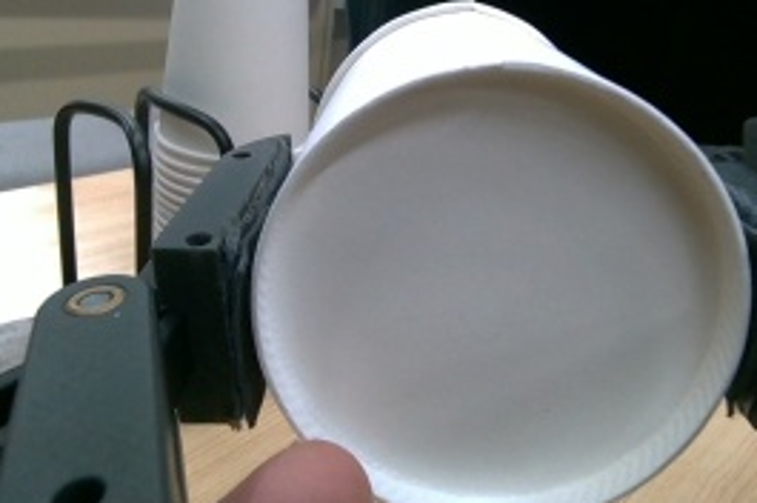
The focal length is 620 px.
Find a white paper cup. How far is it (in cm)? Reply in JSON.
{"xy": [504, 267], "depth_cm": 7.8}
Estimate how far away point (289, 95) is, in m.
0.280
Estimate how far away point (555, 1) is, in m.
1.183
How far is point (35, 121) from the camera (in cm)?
146.4
